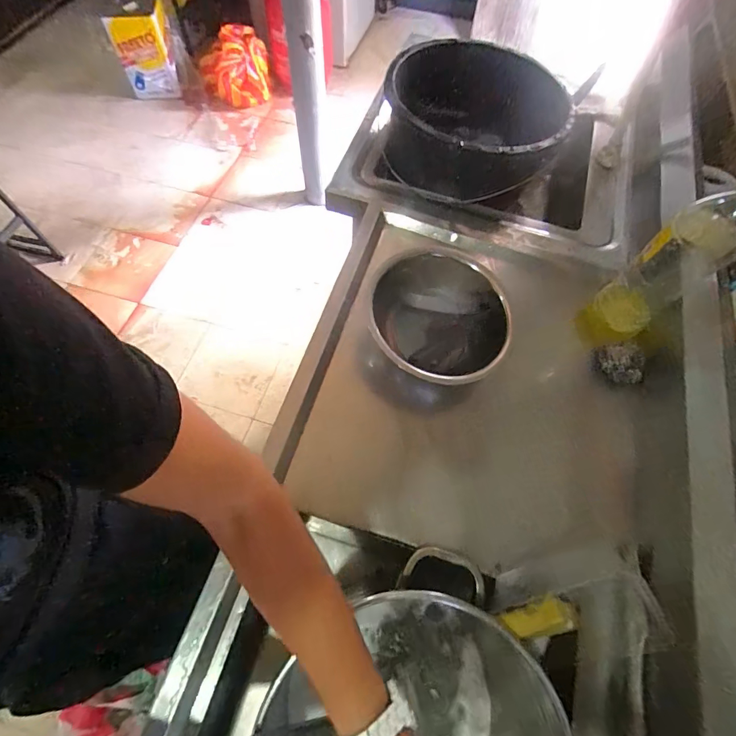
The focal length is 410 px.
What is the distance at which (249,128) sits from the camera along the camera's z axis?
1.98 metres

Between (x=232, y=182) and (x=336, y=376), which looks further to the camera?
(x=232, y=182)

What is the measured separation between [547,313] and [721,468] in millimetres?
381

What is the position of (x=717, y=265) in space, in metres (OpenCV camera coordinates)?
(0.432, -0.127, 0.510)

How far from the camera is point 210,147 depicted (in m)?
1.88

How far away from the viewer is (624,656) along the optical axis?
464mm

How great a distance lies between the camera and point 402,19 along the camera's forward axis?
2285 mm

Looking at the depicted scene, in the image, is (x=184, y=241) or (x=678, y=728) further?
(x=184, y=241)

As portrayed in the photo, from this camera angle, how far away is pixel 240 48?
1835 millimetres

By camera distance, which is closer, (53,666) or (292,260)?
(53,666)

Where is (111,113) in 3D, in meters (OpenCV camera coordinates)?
(-1.309, -1.298, 2.105)

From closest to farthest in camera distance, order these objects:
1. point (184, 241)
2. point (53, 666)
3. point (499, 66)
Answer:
1. point (53, 666)
2. point (499, 66)
3. point (184, 241)

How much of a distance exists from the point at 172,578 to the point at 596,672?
0.49 meters

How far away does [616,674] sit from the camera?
46.2 cm

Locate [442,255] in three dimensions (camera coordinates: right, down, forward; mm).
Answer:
(112, -168, 616)

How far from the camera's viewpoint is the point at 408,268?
2.059 ft

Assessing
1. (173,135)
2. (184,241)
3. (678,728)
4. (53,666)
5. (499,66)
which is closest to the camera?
(53,666)

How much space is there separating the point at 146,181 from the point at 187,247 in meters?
0.43

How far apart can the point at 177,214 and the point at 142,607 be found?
5.512ft

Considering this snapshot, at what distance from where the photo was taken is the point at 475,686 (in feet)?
1.92

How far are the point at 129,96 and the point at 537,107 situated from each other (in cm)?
216.3

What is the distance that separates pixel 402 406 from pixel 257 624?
0.42 metres

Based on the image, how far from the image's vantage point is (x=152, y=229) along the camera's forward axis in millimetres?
1712
